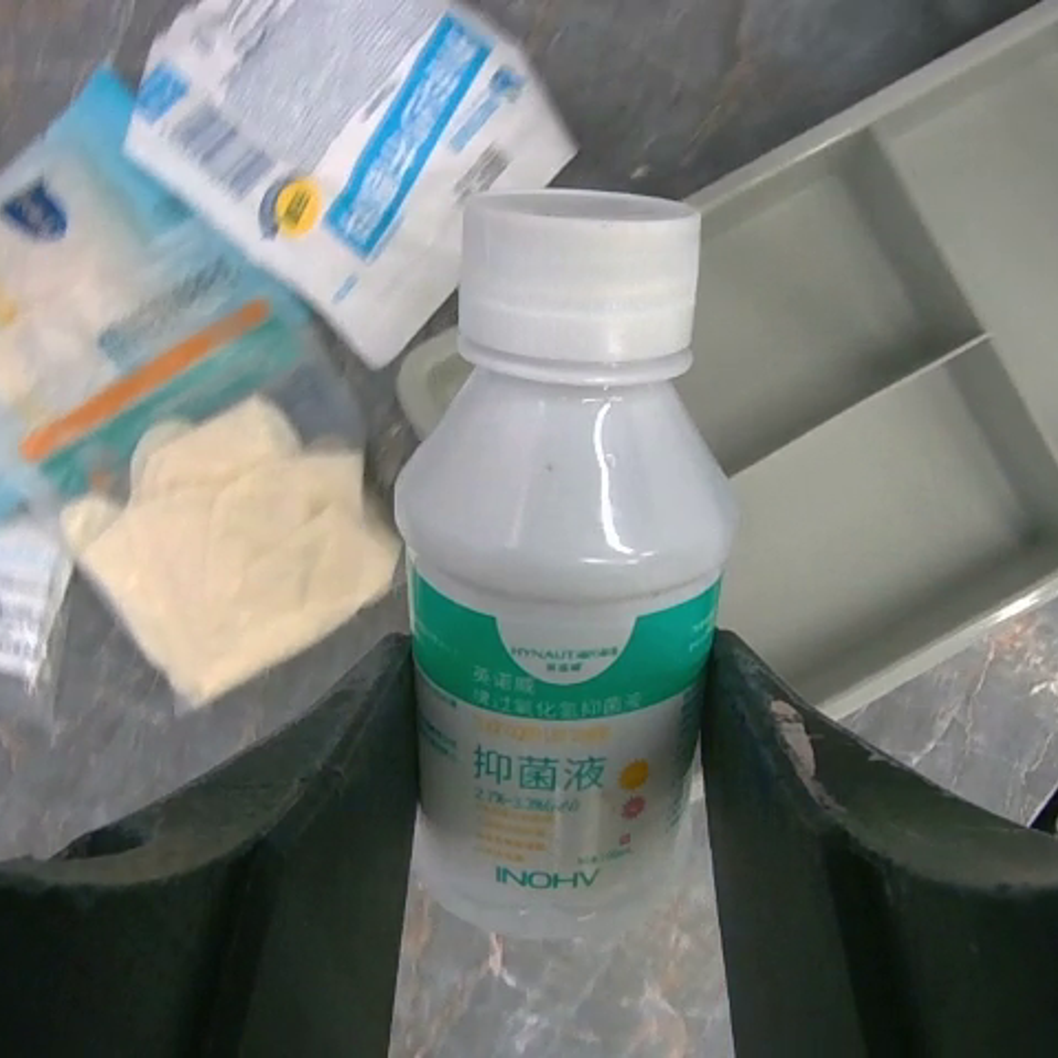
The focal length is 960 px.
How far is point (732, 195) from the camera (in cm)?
26.0
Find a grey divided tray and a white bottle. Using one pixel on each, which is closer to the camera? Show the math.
Grey divided tray: at (1037, 197), depth ~ 29.0 cm
White bottle: at (563, 486), depth ~ 11.3 cm
Comparison: 11.3 < 29.0
Closer: white bottle
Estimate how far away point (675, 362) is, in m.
0.117
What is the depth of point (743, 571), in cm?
29.0
